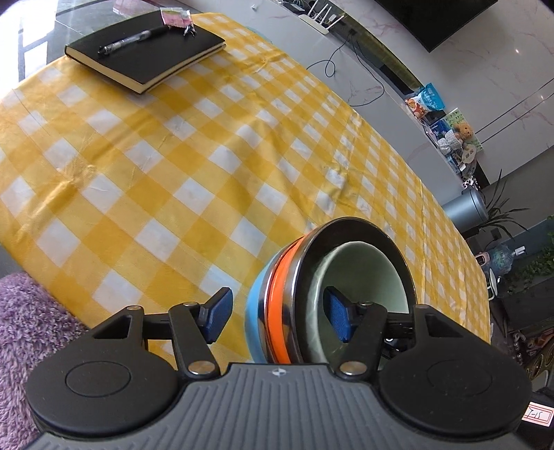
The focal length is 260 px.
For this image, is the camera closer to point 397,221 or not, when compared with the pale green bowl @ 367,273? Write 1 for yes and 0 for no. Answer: 0
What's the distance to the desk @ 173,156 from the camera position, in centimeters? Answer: Approximately 22.3 cm.
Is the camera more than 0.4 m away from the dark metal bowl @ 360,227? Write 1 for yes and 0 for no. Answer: 0
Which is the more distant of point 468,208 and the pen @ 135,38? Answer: Point 468,208 is farther.
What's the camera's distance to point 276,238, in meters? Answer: That's 0.252 m.
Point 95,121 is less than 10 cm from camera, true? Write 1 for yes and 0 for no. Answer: 0
